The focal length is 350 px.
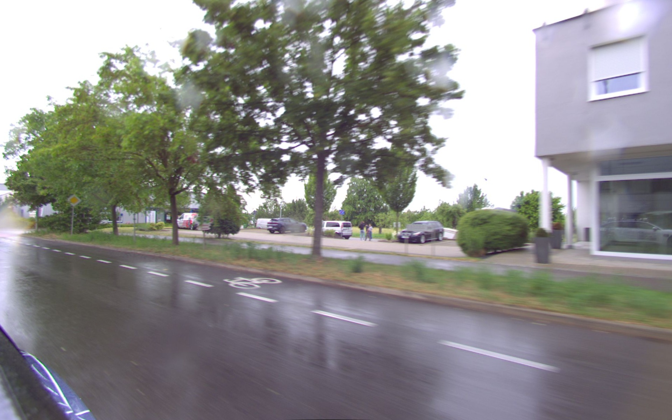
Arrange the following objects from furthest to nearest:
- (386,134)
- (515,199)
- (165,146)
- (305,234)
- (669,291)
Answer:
(515,199)
(305,234)
(165,146)
(386,134)
(669,291)

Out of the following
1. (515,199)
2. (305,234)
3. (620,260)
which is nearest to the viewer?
(620,260)

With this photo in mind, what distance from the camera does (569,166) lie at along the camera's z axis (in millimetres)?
13009

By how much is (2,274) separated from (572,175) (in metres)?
19.5

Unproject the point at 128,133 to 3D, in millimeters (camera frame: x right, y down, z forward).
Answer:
(-6819, -2447, 11747)

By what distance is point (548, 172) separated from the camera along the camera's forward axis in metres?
10.6

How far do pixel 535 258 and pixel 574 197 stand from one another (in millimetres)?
5162

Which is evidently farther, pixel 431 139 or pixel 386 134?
pixel 431 139

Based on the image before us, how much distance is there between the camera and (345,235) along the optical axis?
36.2 meters

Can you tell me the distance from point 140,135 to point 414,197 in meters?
19.9

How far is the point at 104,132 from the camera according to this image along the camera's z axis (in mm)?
11241

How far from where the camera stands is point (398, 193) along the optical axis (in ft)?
85.3

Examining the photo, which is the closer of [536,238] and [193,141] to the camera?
[536,238]

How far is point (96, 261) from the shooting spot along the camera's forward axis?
1157 centimetres

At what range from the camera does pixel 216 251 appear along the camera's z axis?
13.0 meters

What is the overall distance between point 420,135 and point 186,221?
3504 cm

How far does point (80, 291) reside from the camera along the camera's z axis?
857 inches

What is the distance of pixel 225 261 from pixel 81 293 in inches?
695

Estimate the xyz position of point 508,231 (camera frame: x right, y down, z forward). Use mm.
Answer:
(6485, 815, 12761)

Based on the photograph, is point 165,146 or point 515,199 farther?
point 515,199

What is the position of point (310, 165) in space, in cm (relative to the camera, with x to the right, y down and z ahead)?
(-68, -146, 1203)

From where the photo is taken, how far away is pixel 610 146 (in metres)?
9.50

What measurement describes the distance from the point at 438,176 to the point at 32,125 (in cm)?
1854
